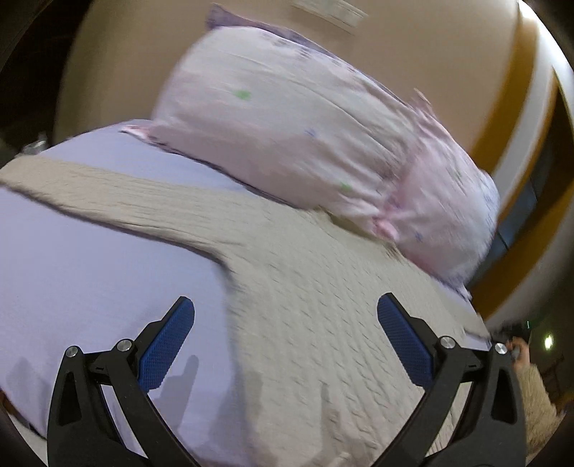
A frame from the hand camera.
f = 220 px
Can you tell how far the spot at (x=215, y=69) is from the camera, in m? 0.314 metres.
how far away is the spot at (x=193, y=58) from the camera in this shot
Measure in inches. 12.3 inches.
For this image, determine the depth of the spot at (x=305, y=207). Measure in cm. 44.1 centimetres.
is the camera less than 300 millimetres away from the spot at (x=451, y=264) No.
